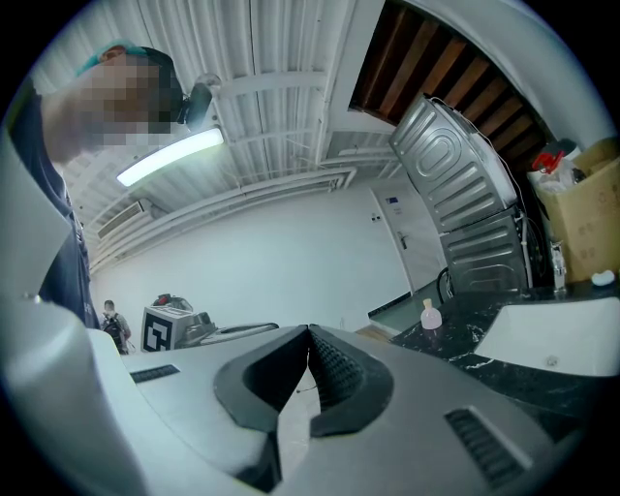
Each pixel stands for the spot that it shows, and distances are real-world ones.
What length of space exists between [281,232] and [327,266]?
892 millimetres

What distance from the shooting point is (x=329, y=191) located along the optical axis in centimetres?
241.6

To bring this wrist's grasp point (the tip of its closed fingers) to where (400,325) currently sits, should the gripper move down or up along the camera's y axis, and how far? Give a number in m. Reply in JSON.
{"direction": "down", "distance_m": 0.861}

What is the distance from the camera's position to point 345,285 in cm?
216.3

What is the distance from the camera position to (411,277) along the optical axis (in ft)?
7.573

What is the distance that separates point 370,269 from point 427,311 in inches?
74.71

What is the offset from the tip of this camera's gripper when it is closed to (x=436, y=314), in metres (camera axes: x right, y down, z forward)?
(0.478, 0.185, 0.310)

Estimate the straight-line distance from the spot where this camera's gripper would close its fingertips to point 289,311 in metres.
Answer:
2.089

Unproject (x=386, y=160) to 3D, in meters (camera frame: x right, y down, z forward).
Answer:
(1.410, -1.669, 2.269)

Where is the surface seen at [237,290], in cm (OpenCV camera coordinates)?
(-105.9, 58.5, 198.9)

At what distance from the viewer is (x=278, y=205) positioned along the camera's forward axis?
7.535 ft

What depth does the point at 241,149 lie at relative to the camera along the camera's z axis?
1.499m

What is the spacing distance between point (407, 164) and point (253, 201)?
2053 mm

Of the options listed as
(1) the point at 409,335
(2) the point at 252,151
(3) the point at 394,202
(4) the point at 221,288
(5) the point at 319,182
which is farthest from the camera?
(3) the point at 394,202

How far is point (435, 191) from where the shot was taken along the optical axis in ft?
2.426

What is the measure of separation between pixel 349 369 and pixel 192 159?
2192 mm

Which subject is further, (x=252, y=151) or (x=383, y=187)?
(x=383, y=187)

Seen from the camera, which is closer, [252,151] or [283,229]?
[252,151]

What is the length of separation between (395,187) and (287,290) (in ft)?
9.586

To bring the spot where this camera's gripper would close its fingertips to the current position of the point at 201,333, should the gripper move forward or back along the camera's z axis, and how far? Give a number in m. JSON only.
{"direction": "forward", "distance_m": 0.062}

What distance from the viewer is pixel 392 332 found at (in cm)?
148.2

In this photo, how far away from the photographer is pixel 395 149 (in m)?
0.903

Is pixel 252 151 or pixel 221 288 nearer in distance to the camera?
pixel 252 151

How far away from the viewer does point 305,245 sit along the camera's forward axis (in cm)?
221.7

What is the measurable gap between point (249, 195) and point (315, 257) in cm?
133.7

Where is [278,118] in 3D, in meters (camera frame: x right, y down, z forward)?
(-0.344, -1.456, 1.270)

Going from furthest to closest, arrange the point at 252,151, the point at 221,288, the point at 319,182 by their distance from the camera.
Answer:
the point at 319,182
the point at 221,288
the point at 252,151
